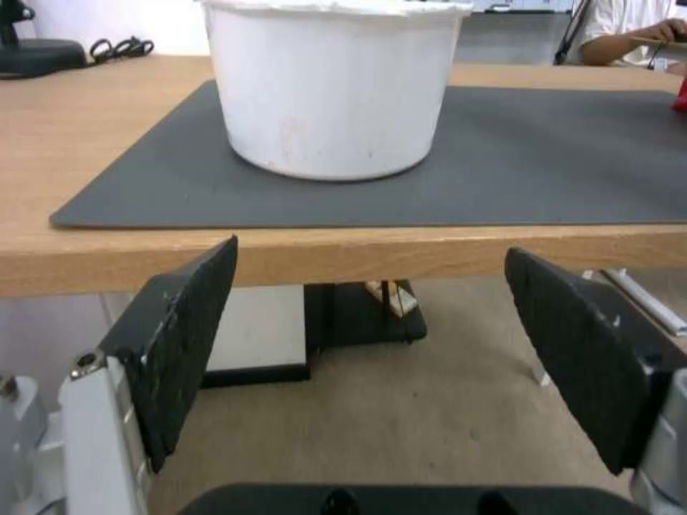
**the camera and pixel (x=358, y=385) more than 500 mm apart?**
Yes.

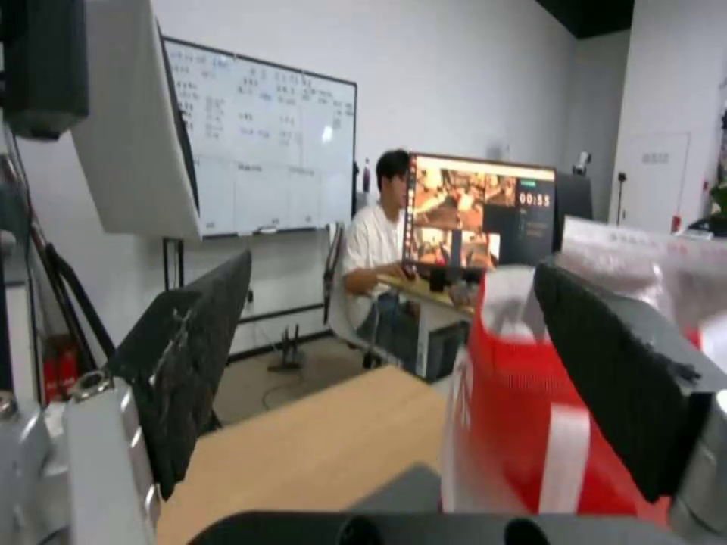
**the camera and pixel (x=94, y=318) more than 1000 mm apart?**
Yes.

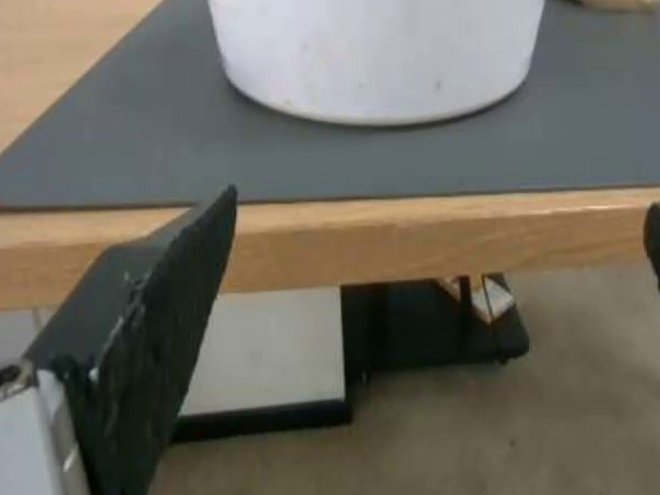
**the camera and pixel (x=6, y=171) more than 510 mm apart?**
No.

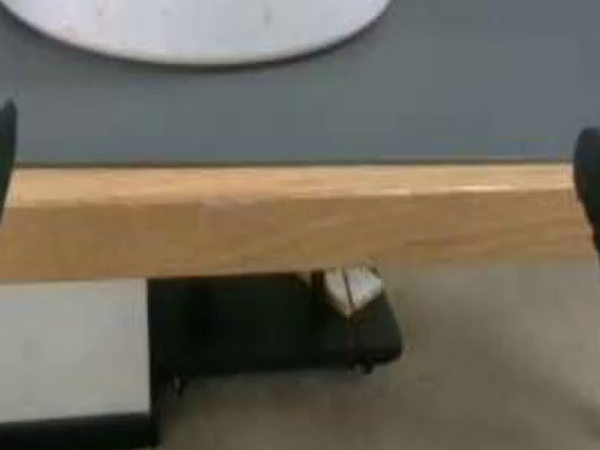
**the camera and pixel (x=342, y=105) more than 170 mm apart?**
Yes.

